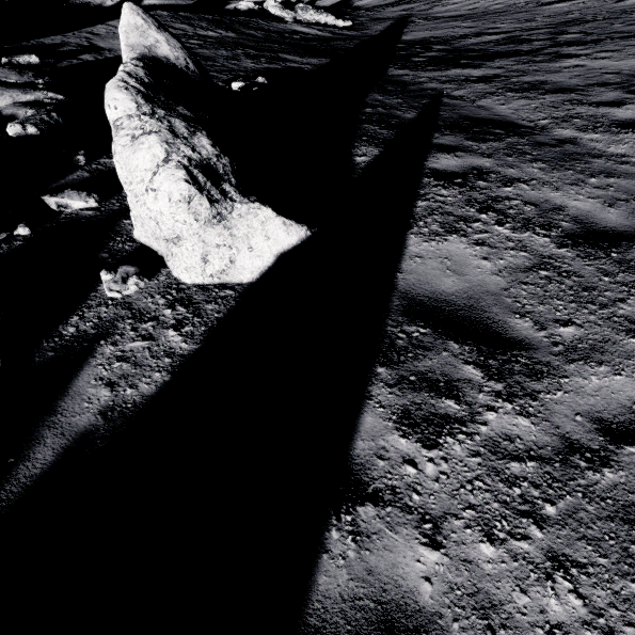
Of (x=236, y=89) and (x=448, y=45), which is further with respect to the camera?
(x=448, y=45)

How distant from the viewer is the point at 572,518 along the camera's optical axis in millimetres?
2340

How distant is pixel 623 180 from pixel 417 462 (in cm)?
558

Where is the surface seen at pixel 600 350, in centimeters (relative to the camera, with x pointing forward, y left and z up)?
(318, -265, -31)

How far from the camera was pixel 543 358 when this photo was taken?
316cm

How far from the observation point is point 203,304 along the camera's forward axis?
12.2ft

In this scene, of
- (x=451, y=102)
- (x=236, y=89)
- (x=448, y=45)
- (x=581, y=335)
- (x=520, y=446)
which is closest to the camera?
(x=520, y=446)

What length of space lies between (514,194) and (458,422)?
12.6 feet

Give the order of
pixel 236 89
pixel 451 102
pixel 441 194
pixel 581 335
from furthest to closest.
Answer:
pixel 236 89 → pixel 451 102 → pixel 441 194 → pixel 581 335

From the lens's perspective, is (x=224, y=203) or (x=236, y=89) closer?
(x=224, y=203)

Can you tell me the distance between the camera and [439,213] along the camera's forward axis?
4.73 metres

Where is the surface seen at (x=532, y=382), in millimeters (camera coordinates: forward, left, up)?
(3002, -1894, -574)

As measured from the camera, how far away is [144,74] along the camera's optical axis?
11.6ft

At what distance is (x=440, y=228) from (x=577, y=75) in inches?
302

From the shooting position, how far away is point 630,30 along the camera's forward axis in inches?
389

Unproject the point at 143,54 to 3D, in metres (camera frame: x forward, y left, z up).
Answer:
(3.76, 1.91, 2.88)

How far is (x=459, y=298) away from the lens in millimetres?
3726

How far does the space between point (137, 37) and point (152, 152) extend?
162 centimetres

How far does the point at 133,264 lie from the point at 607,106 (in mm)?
9375

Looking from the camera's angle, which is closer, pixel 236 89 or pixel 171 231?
pixel 171 231

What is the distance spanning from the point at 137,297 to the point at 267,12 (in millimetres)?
25739

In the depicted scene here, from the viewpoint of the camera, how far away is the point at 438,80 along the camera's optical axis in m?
9.29

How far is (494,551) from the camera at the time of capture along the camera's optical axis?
2.25m
